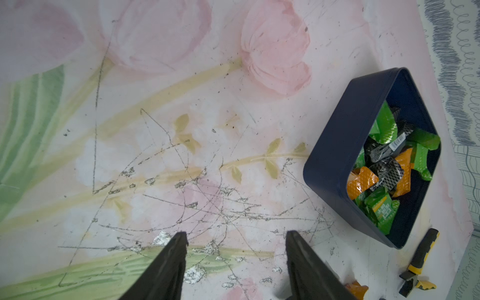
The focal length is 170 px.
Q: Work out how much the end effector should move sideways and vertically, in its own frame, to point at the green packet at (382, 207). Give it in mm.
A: right: 218 millimetres; down: 102 millimetres
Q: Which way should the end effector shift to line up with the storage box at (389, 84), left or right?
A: right
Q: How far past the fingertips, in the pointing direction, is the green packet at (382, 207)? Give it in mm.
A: approximately 122 millimetres
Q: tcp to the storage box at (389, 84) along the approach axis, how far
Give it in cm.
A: approximately 15.5 centimetres
